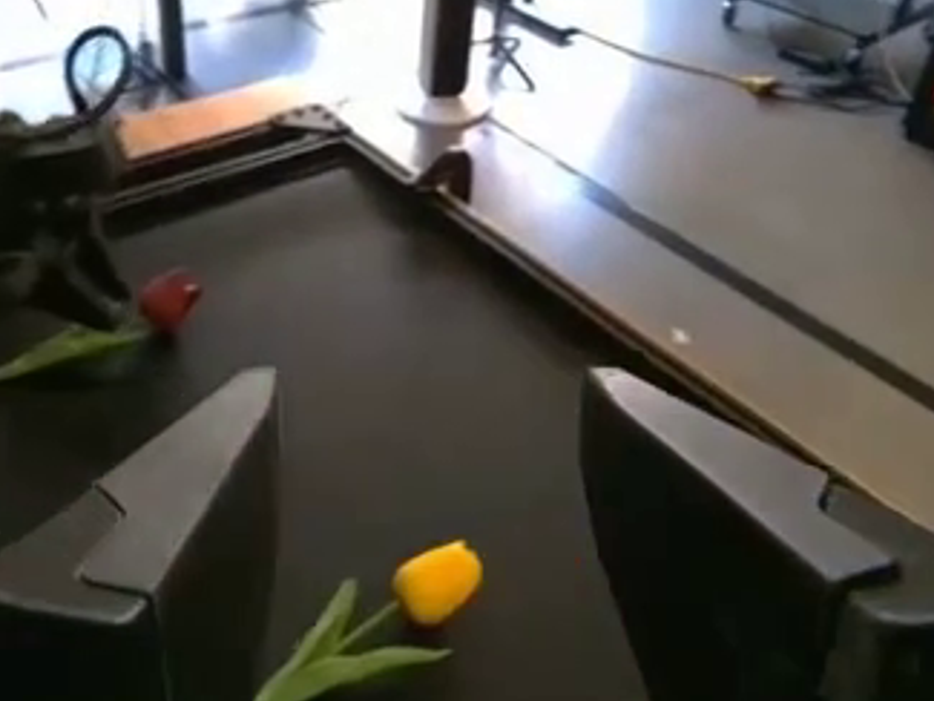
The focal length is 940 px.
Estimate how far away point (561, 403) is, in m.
0.643
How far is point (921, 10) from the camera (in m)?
3.396
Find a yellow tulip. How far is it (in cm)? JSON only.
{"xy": [438, 578], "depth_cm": 48.6}
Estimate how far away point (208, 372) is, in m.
0.657
